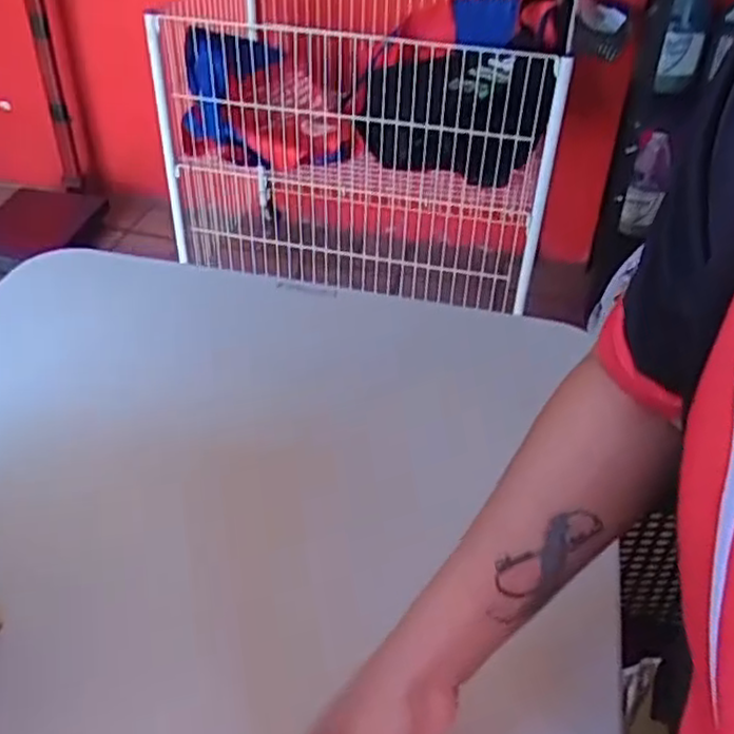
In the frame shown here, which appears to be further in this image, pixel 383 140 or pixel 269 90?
pixel 269 90

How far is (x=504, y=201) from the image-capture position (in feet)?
5.629

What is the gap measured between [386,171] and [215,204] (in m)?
0.499

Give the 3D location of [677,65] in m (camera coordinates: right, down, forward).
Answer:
(0.735, -0.713, 1.814)

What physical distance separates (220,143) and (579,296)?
1102 mm

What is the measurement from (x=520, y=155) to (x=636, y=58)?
0.537 m

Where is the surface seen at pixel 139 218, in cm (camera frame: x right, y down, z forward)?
(-70.5, -45.9, 237.5)

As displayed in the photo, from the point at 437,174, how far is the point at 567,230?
1.817 feet

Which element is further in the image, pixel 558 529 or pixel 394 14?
pixel 394 14

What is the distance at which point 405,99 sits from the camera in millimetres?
1617

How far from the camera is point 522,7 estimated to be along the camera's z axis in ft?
6.208

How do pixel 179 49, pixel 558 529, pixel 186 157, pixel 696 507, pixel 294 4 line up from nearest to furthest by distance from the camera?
pixel 696 507
pixel 558 529
pixel 179 49
pixel 186 157
pixel 294 4

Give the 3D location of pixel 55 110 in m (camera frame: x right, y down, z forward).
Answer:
(-0.951, -0.783, 2.337)

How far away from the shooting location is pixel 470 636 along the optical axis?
1.458 feet

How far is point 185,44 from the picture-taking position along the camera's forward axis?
157.1cm

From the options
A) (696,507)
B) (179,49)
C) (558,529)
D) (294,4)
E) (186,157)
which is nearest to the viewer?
(696,507)

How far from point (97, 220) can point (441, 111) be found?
1305 mm

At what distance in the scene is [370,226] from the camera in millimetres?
1870

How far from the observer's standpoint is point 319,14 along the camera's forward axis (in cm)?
205.2

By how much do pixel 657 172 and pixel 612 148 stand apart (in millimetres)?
132

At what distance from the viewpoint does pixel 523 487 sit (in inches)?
17.56

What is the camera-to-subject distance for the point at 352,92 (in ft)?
5.600
